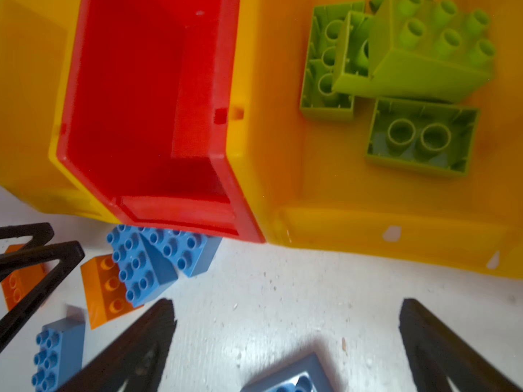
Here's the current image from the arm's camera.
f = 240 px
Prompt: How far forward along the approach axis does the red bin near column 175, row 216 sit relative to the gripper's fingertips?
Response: About 70 mm.

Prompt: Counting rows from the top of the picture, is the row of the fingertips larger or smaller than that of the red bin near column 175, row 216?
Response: Larger.

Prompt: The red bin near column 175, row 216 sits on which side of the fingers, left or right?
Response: Left.

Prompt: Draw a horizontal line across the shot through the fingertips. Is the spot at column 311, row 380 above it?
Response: No.

